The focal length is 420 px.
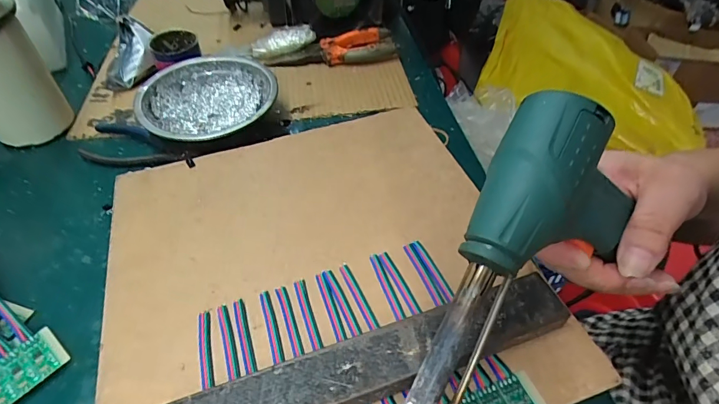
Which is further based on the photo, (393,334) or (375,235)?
(375,235)

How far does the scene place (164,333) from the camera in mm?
237

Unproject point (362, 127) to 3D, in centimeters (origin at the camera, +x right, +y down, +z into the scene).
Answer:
(0.2, -6.4, 36.0)

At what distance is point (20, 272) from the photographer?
0.30m

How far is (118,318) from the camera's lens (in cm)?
24.2

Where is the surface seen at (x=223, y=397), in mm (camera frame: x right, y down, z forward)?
(-64, 92, 195)

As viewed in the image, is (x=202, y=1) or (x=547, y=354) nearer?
(x=547, y=354)

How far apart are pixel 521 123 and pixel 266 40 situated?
36.8 centimetres

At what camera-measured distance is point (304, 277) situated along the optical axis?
0.26 metres

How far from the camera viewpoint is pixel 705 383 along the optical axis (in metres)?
0.20

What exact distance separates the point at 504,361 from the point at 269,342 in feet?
0.41

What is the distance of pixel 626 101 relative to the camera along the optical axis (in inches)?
43.69

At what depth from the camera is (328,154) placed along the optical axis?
340mm

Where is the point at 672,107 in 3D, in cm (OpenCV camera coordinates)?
(78.5, -23.8, 104.5)

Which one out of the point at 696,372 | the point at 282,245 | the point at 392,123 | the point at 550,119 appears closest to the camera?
the point at 550,119

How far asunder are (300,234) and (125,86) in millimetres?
305

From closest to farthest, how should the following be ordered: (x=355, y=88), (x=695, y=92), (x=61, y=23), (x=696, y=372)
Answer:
1. (x=696, y=372)
2. (x=355, y=88)
3. (x=61, y=23)
4. (x=695, y=92)

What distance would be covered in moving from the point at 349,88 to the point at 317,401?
344 millimetres

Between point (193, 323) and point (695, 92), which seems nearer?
point (193, 323)

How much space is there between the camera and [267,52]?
486mm

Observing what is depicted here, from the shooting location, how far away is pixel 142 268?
0.27 metres

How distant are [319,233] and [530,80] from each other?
40.94 inches

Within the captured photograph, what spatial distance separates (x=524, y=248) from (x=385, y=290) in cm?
9.7
